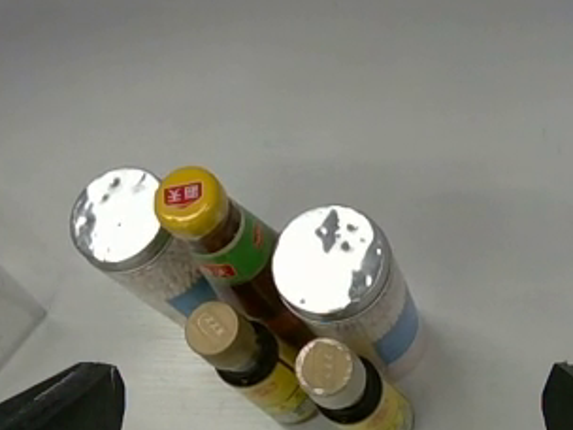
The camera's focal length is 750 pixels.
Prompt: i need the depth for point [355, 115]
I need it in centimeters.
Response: 55.7 centimeters

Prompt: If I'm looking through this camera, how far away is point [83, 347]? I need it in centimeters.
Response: 54.0 centimeters

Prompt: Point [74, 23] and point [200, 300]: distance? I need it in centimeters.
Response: 34.8 centimeters

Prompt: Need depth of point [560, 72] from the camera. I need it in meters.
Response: 0.524 meters

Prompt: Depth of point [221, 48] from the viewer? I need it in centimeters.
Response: 62.1 centimeters

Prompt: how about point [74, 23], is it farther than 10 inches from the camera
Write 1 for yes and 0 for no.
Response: 1

